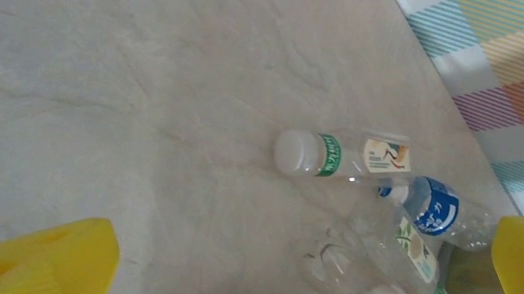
### On the horizontal interval spanning the centers of the white-capped bottle seen at 340,154 and the blue-labelled bottle seen at 436,207, which end, right or left, is the white-capped bottle seen at 340,154 at?
left

### If you edit the photo so the white-capped bottle seen at 340,154 and the blue-labelled bottle seen at 436,207 trade places, would the white-capped bottle seen at 340,154 then be on the right or left of the blue-labelled bottle seen at 436,207?
right

